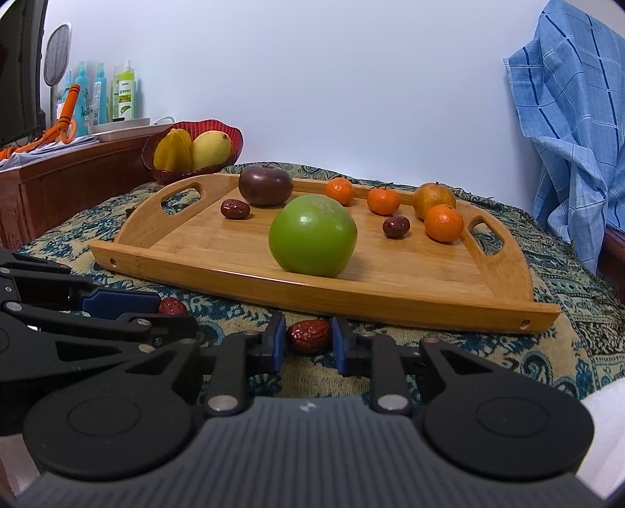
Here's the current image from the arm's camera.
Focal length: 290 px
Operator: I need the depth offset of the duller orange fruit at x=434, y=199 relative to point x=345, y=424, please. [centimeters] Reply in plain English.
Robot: The front-to-back separation from point x=345, y=424 back to the duller orange fruit at x=434, y=199 is 25.3 centimetres.
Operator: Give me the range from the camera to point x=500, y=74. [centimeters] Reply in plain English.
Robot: From the lens, point x=500, y=74 is about 51.6 centimetres away.
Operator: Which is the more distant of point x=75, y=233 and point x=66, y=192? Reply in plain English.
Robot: Looking at point x=75, y=233 and point x=66, y=192, the one further back is point x=66, y=192.
